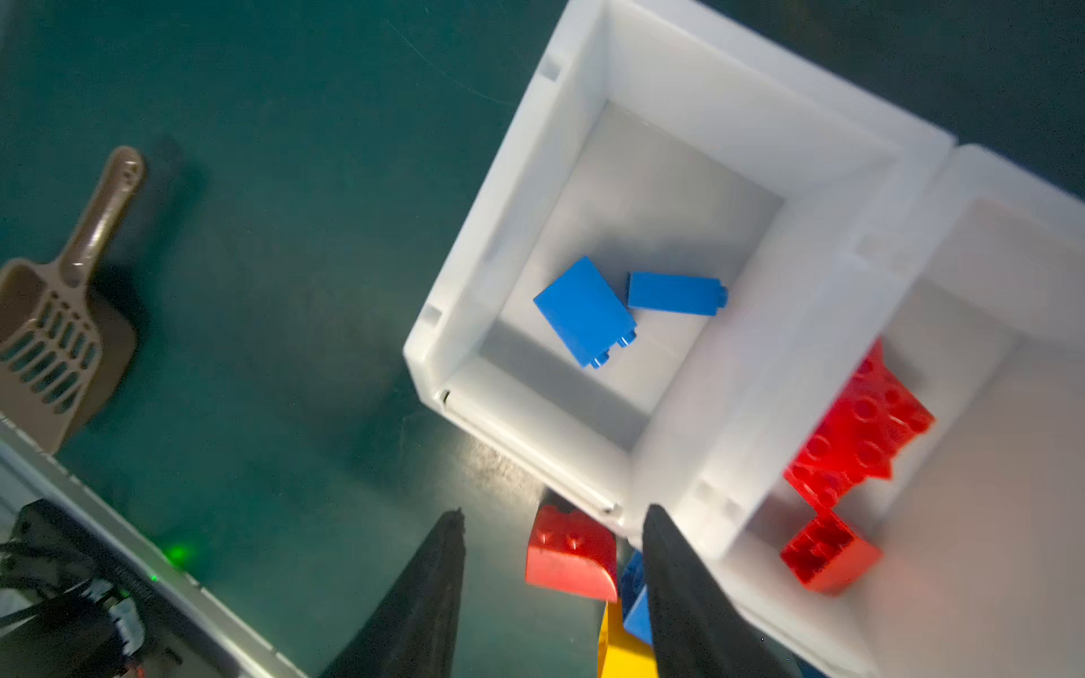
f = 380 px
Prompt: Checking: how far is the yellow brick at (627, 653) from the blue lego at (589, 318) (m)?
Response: 0.163 m

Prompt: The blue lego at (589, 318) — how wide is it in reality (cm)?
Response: 3.1 cm

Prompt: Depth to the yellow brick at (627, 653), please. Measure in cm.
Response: 19.4 cm

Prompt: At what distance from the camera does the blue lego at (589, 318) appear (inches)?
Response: 6.9 in

